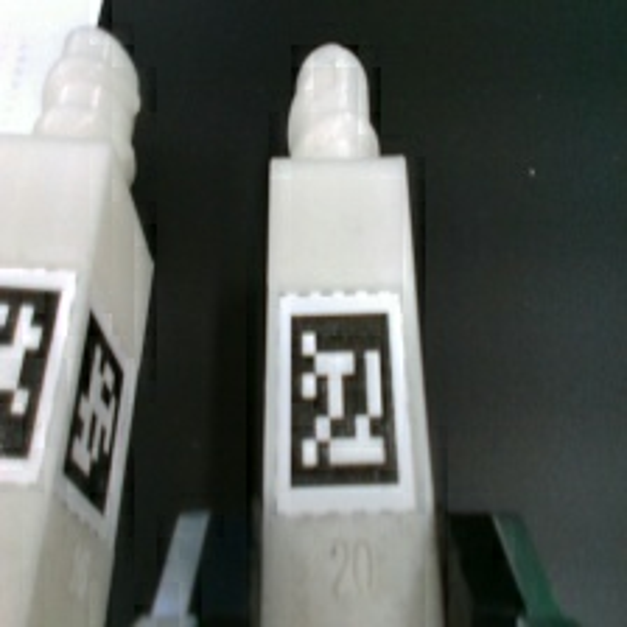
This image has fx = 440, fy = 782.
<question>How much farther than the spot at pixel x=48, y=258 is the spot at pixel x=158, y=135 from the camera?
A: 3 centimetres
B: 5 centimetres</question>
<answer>B</answer>
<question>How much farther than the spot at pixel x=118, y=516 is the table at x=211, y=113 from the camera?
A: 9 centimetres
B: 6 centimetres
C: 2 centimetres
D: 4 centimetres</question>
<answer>D</answer>
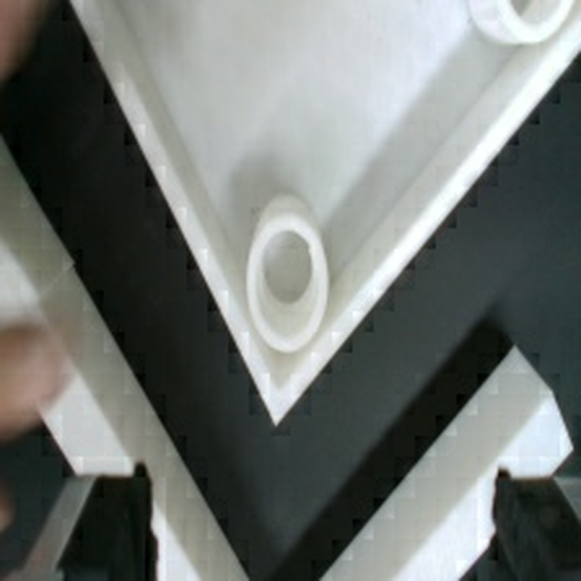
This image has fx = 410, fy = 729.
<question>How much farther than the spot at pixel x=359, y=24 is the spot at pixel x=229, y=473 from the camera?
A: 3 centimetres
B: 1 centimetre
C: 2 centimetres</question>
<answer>A</answer>
